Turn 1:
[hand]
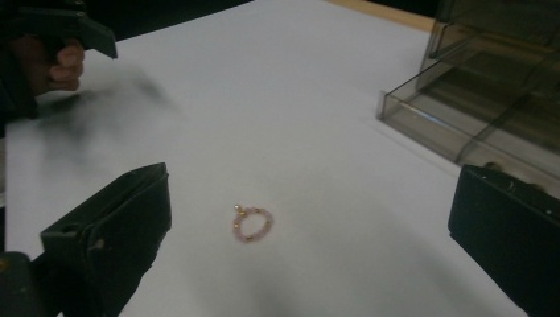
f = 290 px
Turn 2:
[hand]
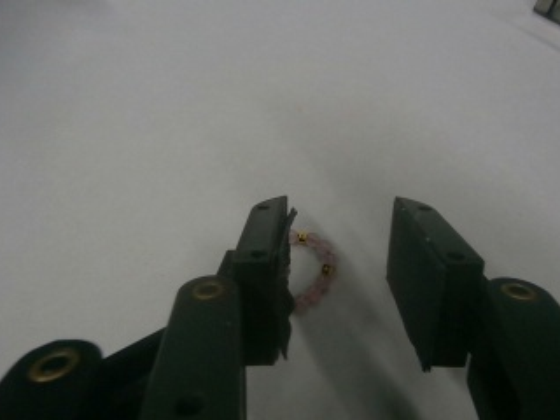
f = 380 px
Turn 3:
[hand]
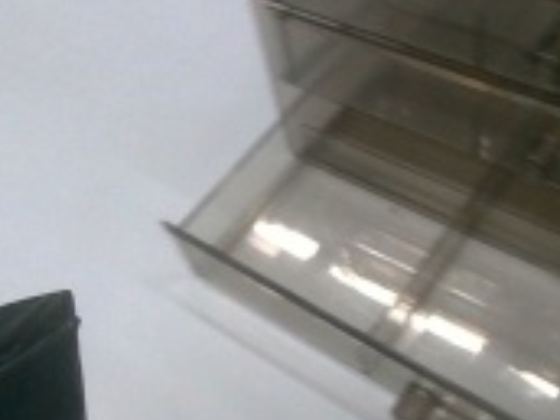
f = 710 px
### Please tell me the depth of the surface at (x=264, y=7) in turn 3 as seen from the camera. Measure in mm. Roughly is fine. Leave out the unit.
235

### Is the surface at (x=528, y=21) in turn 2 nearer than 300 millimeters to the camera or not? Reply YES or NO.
YES

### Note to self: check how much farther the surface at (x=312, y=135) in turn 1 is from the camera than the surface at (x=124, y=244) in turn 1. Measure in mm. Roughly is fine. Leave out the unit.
195

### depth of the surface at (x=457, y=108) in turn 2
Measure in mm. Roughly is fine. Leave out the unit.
140

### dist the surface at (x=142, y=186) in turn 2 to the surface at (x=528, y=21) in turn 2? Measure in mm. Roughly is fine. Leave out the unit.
174

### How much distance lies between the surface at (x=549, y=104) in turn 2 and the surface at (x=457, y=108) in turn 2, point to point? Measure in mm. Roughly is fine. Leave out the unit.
33

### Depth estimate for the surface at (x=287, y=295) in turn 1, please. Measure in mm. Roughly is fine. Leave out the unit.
165

